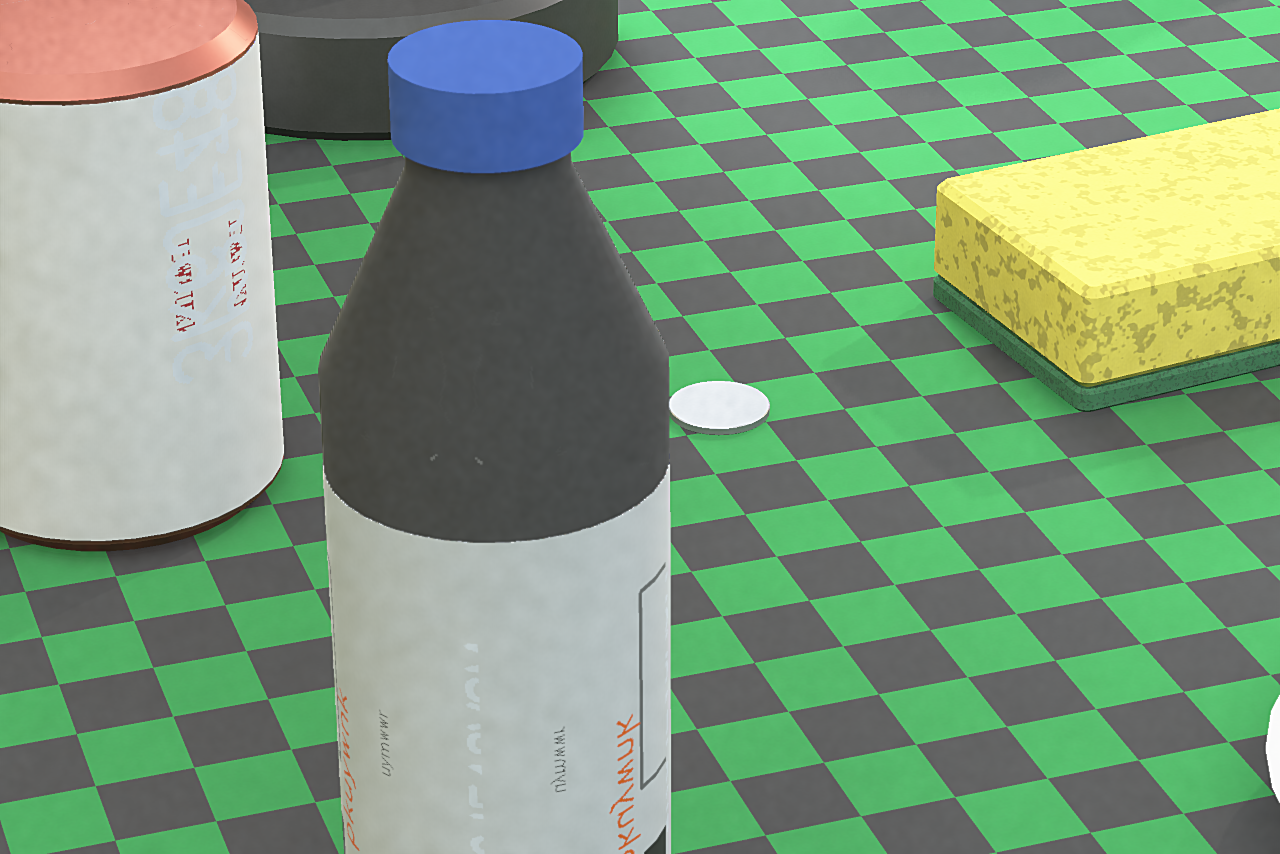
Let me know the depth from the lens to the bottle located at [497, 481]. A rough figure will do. 547 mm.
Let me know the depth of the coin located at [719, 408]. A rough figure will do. 809 mm.
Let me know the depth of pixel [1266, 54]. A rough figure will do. 1000 mm.
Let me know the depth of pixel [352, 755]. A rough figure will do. 588 mm.
